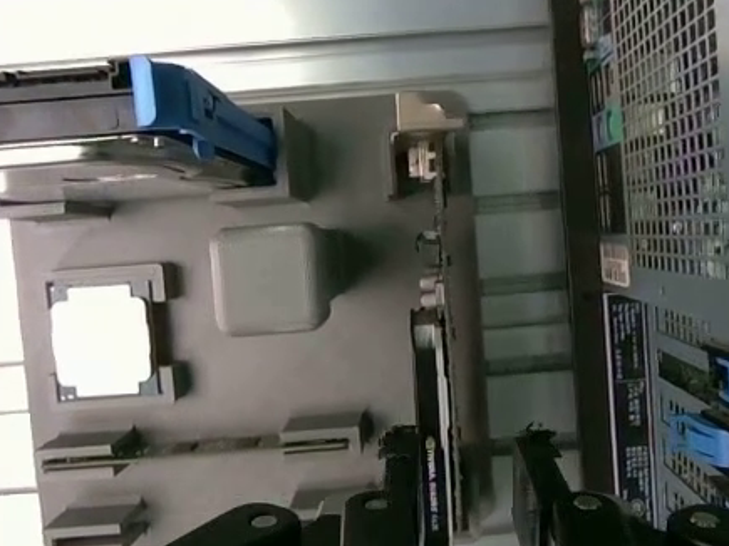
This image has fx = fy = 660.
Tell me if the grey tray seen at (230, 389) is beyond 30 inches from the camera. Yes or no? no
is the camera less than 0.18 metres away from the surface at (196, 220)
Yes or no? no
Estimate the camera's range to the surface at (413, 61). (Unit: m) 0.308 metres
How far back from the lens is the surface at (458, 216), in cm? 30.7 centimetres
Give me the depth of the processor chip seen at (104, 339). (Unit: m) 0.307 metres
